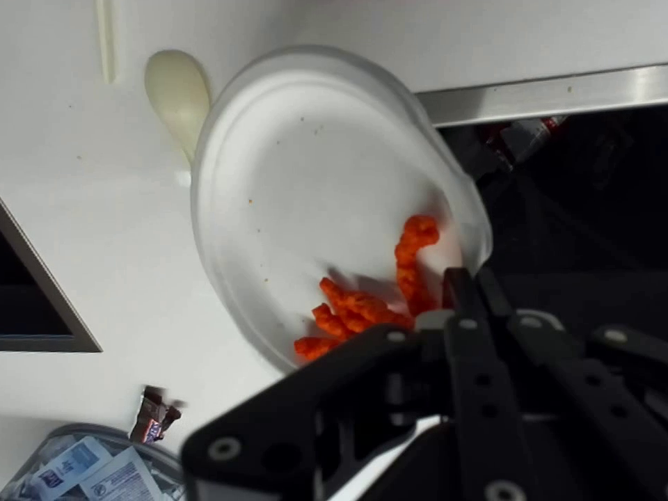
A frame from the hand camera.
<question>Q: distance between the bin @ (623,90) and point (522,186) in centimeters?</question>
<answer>6.5 cm</answer>
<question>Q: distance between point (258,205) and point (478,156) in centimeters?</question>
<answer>11.8 cm</answer>
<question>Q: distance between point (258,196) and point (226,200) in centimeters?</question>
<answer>1.4 cm</answer>
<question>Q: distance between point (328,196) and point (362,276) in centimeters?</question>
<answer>3.5 cm</answer>
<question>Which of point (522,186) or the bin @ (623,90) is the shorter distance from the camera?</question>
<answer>the bin @ (623,90)</answer>
